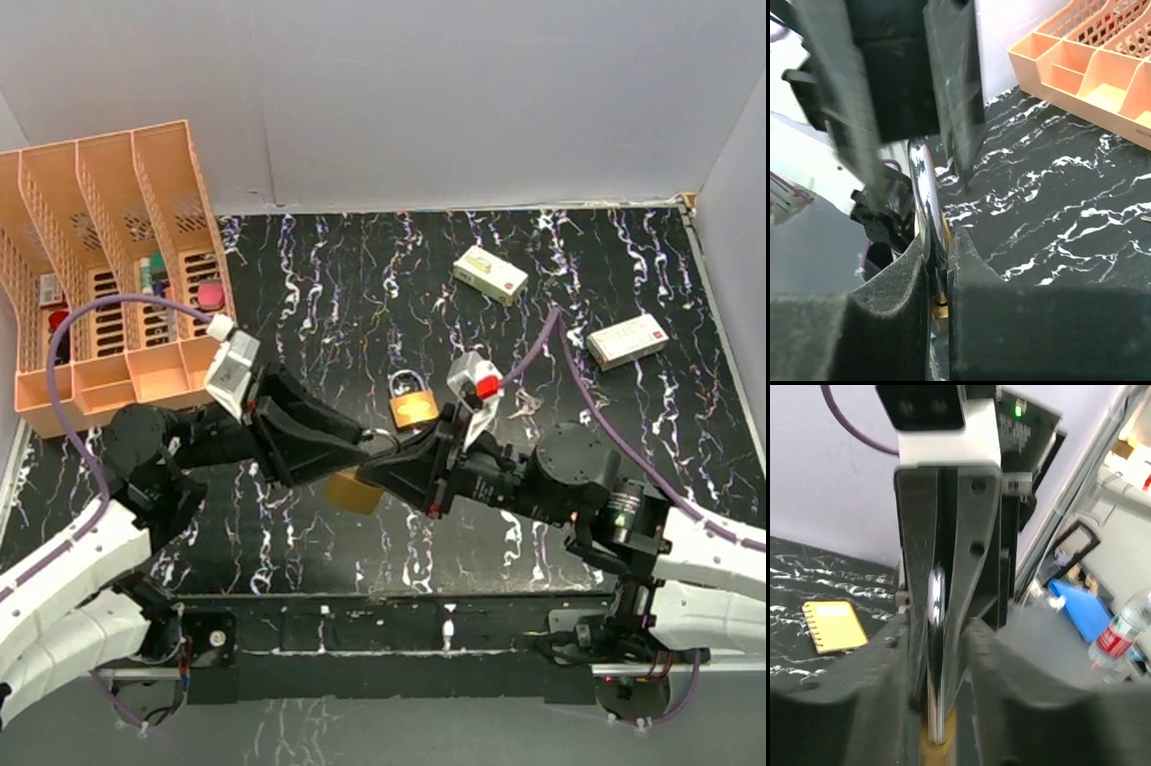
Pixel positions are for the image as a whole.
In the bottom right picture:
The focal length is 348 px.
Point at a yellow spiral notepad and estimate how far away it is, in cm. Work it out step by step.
Position in the image: (835, 626)
Edges: (810, 632), (857, 615)
Size in the image = √((857 - 810)² + (632 - 615)²) = 50 px
Real size ≈ 8.5 cm
Depth = focal length · real size / size in the image = 348 · 8.5 / 50 = 59.2 cm
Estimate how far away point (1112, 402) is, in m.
0.664
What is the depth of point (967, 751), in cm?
47.6
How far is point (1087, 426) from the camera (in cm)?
69.8
